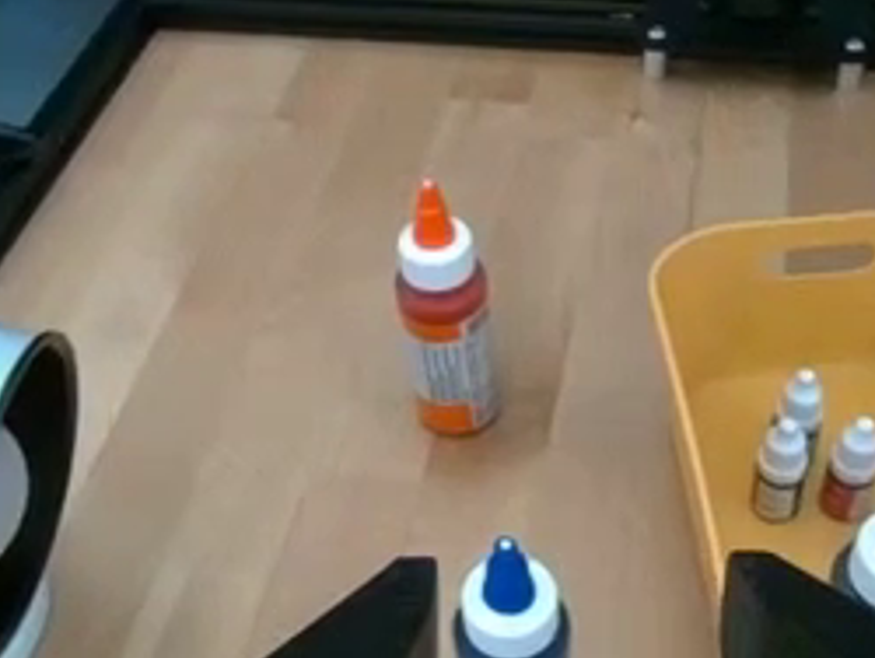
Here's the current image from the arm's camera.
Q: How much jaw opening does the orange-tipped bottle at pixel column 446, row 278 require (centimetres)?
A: 3.2 centimetres.
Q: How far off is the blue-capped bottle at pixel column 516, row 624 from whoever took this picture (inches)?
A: 12.3 inches.
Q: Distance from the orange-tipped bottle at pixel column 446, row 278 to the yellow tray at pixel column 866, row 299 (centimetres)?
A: 17.4 centimetres.
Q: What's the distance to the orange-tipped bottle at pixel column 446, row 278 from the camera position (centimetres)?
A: 41.5 centimetres.
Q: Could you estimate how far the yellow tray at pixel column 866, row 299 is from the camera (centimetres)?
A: 46.0 centimetres.
